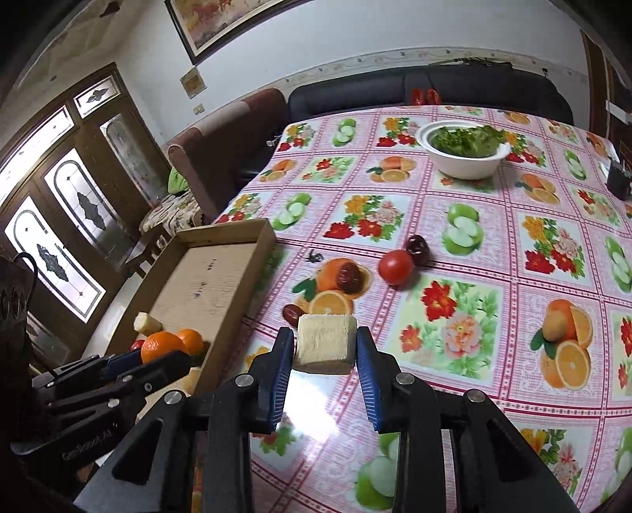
If the two were slid sideways, each keeping its distance from the camera, until they overlapped in the picture, which of the pale cut chunk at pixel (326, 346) or the tomato at pixel (395, 266) would be on top?
1: the tomato
2: the pale cut chunk
Answer: 2: the pale cut chunk
If a fog effect that thickens with distance were added to this image, which of the pale cut chunk or the tomato at pixel (395, 266) would look more washed out?
1: the tomato
2: the pale cut chunk
Answer: 1: the tomato
